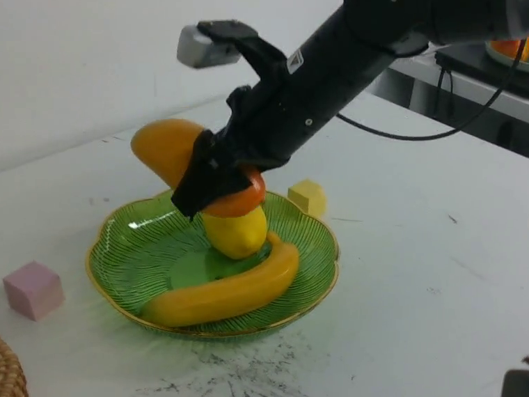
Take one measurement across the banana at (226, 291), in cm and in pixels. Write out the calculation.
Actual size ~ 15.2 cm
Endpoints: (165, 326), (297, 251)
Size in the image = sqrt((297 - 165)**2 + (326 - 251)**2) = 152 px
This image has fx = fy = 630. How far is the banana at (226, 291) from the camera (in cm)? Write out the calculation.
Depth = focal length * actual size / size in the image = 630 * 15.2 / 152 = 63.0 cm
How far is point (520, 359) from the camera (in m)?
0.604
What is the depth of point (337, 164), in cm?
88.9
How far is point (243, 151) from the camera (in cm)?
53.8
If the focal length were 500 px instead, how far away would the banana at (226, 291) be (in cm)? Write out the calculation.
Depth = focal length * actual size / size in the image = 500 * 15.2 / 152 = 50.0 cm
